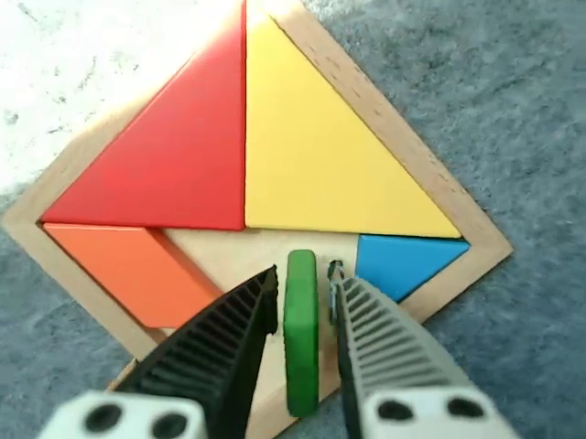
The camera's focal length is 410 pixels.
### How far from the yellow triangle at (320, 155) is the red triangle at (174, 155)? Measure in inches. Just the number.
1.8

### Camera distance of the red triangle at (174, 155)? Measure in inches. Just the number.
5.1

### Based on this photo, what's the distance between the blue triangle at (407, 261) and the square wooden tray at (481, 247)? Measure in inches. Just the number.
0.9

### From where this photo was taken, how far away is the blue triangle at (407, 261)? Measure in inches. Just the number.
5.2

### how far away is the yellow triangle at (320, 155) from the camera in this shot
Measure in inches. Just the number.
5.0

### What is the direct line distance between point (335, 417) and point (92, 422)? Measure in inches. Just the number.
4.0

